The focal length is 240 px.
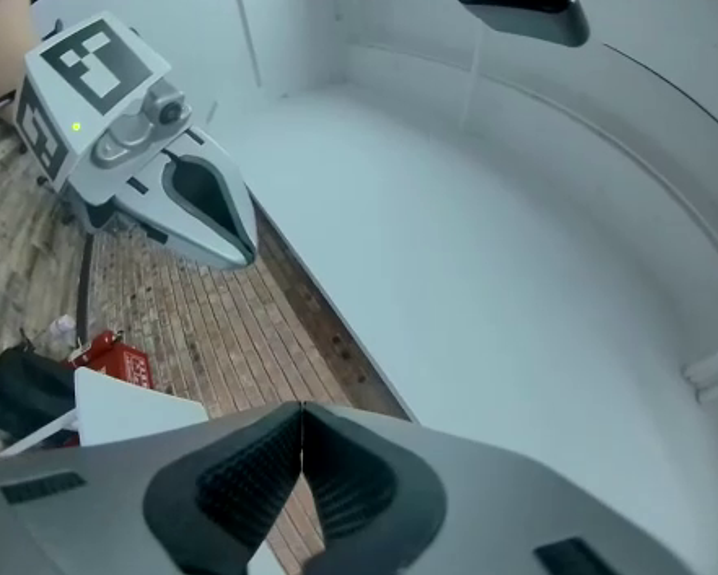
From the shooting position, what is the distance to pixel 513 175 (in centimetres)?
143.6

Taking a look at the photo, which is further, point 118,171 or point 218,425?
point 118,171

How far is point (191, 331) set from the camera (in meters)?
0.964

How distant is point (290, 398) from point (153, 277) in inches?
41.14

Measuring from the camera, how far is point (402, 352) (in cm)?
86.3

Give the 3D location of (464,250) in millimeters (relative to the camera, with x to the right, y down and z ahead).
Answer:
(481, -164, 1104)

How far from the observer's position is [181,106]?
0.372 ft

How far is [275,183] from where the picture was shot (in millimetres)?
1304

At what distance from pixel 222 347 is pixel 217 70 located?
231.9cm

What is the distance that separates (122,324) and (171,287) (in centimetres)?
35.7

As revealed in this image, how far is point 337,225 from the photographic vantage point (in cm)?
114.2

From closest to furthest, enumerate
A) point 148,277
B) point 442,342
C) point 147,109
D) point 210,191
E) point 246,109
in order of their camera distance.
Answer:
point 147,109 < point 210,191 < point 442,342 < point 148,277 < point 246,109

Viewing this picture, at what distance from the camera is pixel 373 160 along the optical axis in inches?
56.20

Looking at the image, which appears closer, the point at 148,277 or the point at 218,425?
the point at 218,425

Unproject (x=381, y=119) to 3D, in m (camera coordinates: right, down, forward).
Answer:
(0.230, -1.313, 1.743)

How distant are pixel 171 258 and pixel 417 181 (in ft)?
4.905

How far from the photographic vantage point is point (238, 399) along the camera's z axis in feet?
2.785
